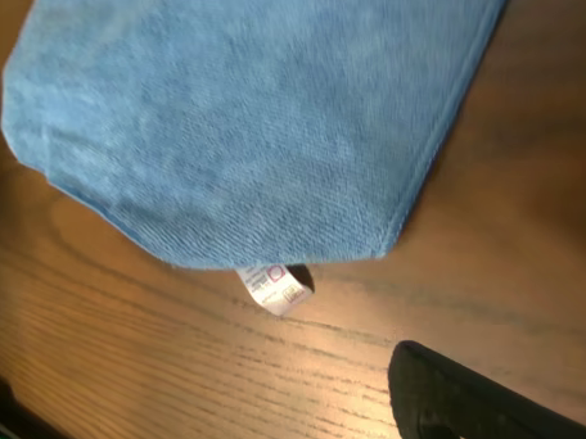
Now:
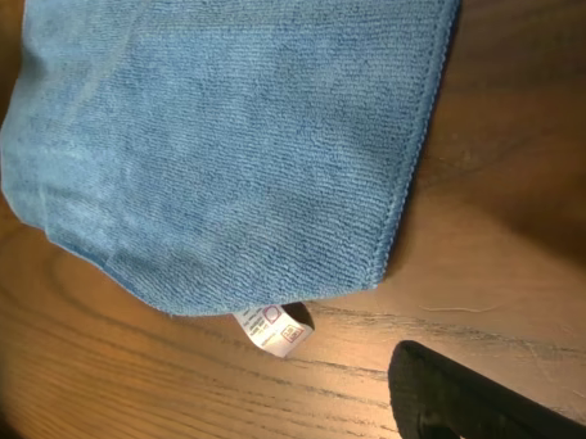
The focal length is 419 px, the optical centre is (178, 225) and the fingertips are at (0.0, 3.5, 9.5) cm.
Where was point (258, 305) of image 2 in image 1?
[265, 263]
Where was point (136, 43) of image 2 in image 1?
out of view
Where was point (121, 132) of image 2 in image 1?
[140, 81]
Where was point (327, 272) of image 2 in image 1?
[339, 236]
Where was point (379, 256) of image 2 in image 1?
[393, 225]
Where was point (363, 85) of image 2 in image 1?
[400, 60]
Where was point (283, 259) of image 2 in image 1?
[297, 221]
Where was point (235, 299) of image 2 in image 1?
[243, 255]
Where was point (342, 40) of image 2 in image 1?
[387, 12]
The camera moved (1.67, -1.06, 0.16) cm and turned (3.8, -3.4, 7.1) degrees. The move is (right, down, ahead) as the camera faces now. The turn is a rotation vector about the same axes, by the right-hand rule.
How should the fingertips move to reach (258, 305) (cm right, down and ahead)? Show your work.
Same point in image 1: (265, 263)
Lens distortion: small
With the camera's turn undone = (265, 263) rotated by (-3.8, 3.4, -7.1) degrees = (298, 279)
Parallax in x = 298 - 258 = 40 px
Pixels from centre = 298 - 178 = 120 px
Depth = (focal length × move right - pixels from centre × move ahead) / parallax = (419 × 1.67 - 120 × 0.16) / 40 = (699.73 - 19.2) / 40 = 680.53 / 40 = 17.0 cm
Right of the camera = (x - centre x) × depth / focal length = (258 - 178) × 17.0 / 419 = 3.2 cm
Down from the camera = (y - centre y) × depth / focal length = (305 - 225) × 17.0 / 419 = 3.2 cm
Offset = (right, down, depth) - fingertips = (3.2, 3.2, 17.0) - (0.0, 3.5, 9.5) = (3.2, -0.3, 7.5) cm
Between the fingers? no
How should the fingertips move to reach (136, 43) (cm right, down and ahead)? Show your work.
Same point in image 1: out of view, so can't triangulate
Depth ≈ 22.1 cm
Right of the camera = (x - centre x) × depth / focal length = (136 - 178) × 22.1 / 419 = -2.2 cm
Down from the camera = (y - centre y) × depth / focal length = (43 - 225) × 22.1 / 419 = -9.6 cm
Offset = (right, down, depth) - fingertips = (-2.2, -9.6, 22.1) - (0.0, 3.5, 9.5) = (-2.2, -13.1, 12.6) cm
Between the fingers? no
